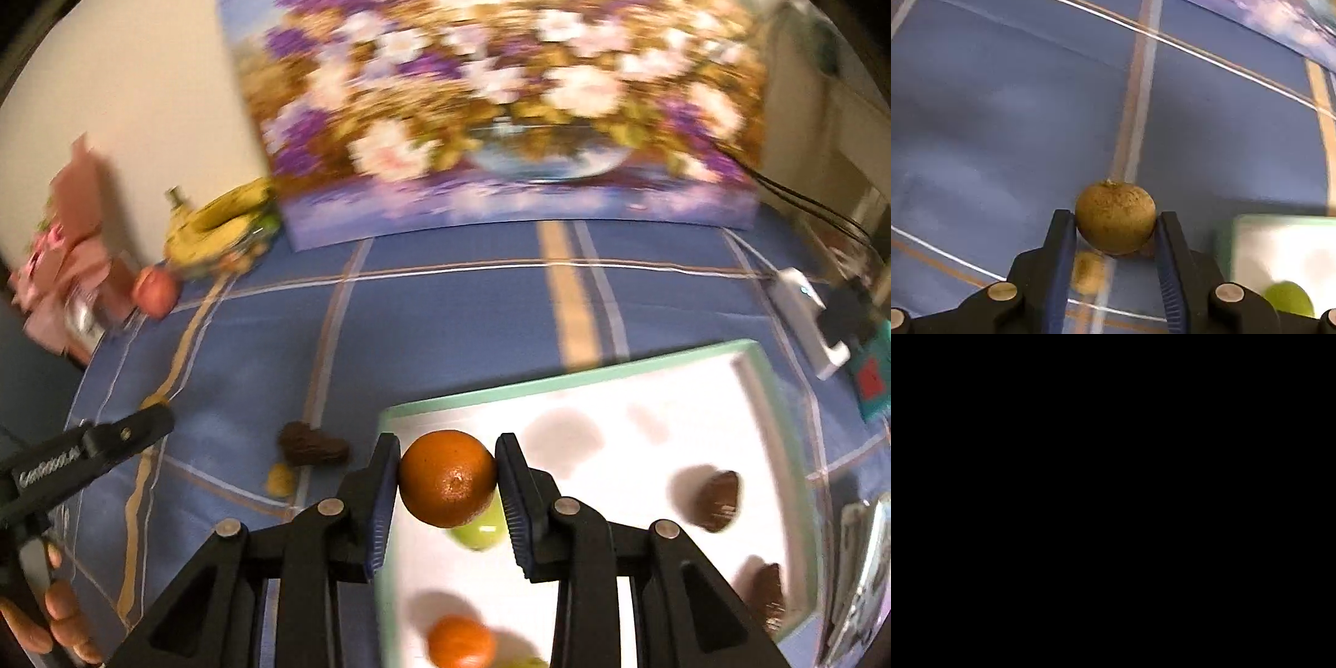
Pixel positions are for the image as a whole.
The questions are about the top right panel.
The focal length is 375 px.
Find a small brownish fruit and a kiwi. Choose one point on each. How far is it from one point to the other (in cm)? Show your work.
Small brownish fruit: at (1090, 271), depth ≈ 19.3 cm
Kiwi: at (1115, 218), depth ≈ 11.1 cm
Gap in the image plane ≈ 5.4 cm
Depth gap = 19.3 - 11.1 = 8.2 cm
Straight-line distance = √(gap in the image plane² + depth gap²) = √(5.4² + 8.2²) = 9.8 cm
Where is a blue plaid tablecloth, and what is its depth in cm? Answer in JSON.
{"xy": [921, 71], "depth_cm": 23.2}
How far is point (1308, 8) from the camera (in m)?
0.338
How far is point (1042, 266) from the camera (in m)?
0.084
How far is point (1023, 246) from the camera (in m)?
0.205
